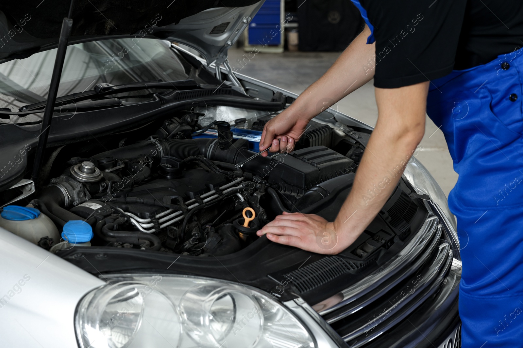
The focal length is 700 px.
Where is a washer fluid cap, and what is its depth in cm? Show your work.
Location: (77, 232)
Edge pixels: (62, 232), (92, 232)
Span in pixels = 92 − 62 = 30 px
Real span ≈ 7.7 cm
Depth = focal length × real span / span in pixels = 700 × 7.7 / 30 = 179.7 cm
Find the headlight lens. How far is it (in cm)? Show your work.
Location: (431, 191)
Edge pixels: (409, 159), (459, 245)
Span in pixels = √((459 − 409)² + (245 − 159)²) = 99 px
Real span ≈ 33.9 cm
Depth = focal length × real span / span in pixels = 700 × 33.9 / 99 = 239.7 cm
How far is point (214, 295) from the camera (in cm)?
168.5
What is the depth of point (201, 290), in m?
1.70
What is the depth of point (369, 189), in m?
1.77
